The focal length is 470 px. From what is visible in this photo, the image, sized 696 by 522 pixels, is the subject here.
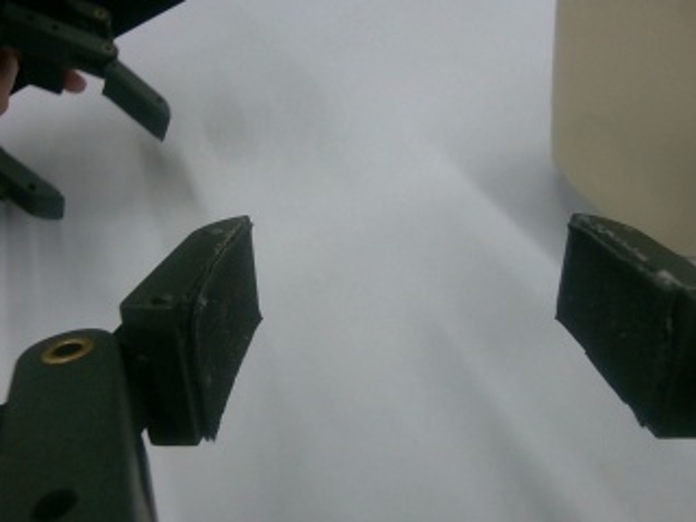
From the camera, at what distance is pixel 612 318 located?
85 mm

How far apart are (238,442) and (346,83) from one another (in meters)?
0.23

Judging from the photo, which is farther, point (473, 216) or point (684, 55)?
point (473, 216)

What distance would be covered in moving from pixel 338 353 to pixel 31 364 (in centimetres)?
13.9

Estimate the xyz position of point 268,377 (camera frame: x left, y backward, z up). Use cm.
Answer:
(3.4, -20.5, -5.0)

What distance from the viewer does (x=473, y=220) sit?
0.22m

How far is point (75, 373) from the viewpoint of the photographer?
0.220 feet

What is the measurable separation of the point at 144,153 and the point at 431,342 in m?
0.25

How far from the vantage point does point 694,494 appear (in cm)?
13.5

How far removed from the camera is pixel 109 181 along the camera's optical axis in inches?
12.84

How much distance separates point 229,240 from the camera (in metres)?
0.09

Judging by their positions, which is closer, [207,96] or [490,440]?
[490,440]

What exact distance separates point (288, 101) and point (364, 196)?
0.366ft

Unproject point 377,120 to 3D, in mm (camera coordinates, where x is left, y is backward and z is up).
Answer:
(-18, -277, 83)

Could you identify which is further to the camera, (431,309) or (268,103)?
(268,103)

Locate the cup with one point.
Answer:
(692, 107)

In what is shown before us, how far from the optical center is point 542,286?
18.8 centimetres

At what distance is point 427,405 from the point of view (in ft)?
0.58
